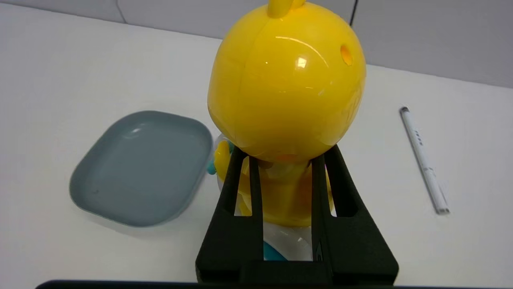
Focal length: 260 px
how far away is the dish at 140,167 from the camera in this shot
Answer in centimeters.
Its depth is about 29.7 cm.
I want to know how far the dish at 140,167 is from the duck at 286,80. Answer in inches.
Around 10.5 in, point to point.
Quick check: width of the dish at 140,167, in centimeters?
I'd put it at 13.1 cm.
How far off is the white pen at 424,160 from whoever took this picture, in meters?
0.289 m from the camera.
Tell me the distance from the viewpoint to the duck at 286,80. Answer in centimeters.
7.7 cm from the camera.
